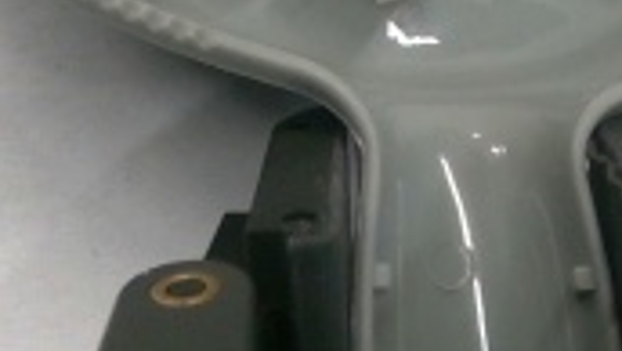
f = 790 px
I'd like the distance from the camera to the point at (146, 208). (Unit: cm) 12.5
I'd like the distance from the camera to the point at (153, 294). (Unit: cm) 7.9
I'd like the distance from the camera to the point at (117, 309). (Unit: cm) 7.7
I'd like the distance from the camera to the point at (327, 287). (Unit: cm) 8.2
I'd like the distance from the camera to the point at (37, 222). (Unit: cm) 12.3
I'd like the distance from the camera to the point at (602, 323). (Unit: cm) 8.8
